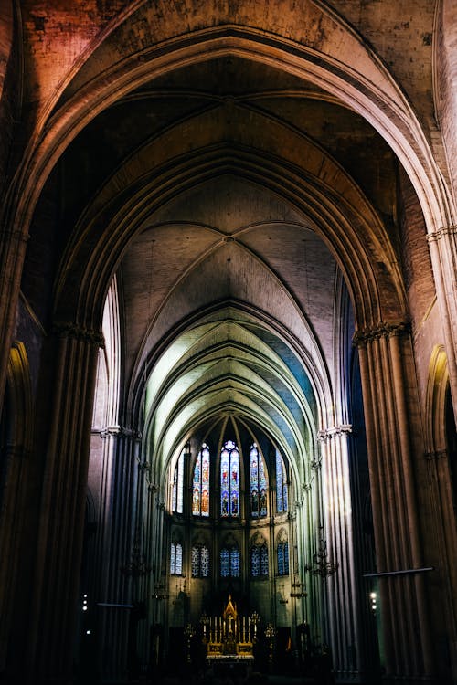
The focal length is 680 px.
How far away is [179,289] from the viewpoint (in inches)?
961

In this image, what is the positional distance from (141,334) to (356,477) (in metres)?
8.68

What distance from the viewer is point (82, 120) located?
13.5 metres

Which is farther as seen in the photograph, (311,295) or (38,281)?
(311,295)

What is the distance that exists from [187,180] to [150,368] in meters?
8.07

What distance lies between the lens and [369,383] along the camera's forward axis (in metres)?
15.9

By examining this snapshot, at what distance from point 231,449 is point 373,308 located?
26.5m

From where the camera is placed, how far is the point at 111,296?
877 inches

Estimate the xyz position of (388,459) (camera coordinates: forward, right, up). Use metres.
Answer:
(14.85, 3.50, -2.56)

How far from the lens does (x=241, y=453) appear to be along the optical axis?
41500 millimetres

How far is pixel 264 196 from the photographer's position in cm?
2098

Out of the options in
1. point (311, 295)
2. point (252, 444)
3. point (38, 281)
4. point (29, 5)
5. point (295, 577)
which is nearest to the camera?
point (29, 5)

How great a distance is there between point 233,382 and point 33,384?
2001cm

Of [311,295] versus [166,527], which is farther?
[166,527]

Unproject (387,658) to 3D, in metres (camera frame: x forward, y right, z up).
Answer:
(13.54, 3.15, -6.27)

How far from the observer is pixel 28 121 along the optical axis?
41.9 feet

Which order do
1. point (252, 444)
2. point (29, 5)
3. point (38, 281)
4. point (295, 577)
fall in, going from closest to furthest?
point (29, 5) → point (38, 281) → point (295, 577) → point (252, 444)

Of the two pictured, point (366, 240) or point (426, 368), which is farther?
point (366, 240)

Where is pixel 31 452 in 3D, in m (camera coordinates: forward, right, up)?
(14.65, -4.23, -2.37)

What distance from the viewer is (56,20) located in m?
13.0

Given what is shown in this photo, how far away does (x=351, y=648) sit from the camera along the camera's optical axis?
20.5 m

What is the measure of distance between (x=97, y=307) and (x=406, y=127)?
8.36 metres

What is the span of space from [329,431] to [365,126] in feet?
35.0
